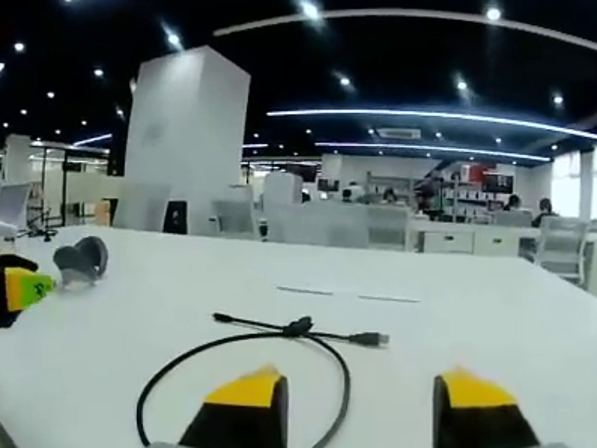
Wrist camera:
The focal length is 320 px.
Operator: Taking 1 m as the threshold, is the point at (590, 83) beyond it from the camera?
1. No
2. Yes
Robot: 2
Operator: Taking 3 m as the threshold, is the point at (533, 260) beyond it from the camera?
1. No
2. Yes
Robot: 1
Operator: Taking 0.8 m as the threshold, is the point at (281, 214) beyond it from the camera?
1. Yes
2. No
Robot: 1
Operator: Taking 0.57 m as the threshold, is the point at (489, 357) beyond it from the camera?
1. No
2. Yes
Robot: 1
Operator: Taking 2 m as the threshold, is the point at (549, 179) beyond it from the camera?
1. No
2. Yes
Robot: 2
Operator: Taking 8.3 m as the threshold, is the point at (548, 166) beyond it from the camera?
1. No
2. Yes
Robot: 1
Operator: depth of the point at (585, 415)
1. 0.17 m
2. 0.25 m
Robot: 1
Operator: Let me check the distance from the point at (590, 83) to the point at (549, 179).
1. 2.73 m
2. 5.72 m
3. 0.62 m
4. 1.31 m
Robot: 1
